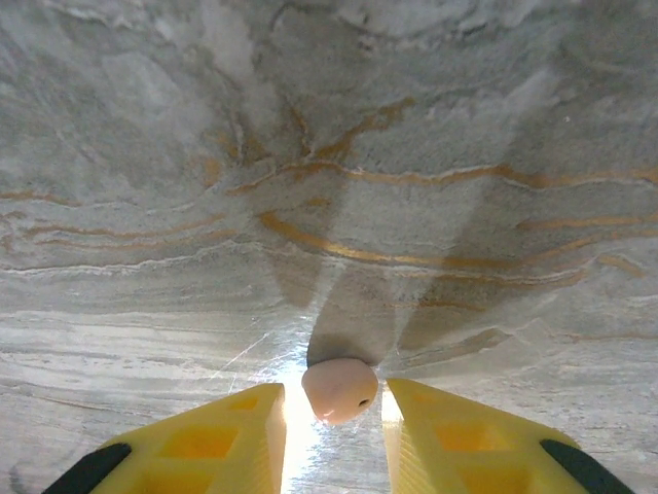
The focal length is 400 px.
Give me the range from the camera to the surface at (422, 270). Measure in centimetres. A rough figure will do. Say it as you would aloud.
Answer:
seven centimetres
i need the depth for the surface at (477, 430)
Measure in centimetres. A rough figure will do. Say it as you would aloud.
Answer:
seven centimetres
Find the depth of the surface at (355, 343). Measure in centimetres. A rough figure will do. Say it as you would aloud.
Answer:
nine centimetres
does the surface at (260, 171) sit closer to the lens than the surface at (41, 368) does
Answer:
yes
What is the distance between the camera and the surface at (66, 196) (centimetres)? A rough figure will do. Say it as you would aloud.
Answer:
seven centimetres
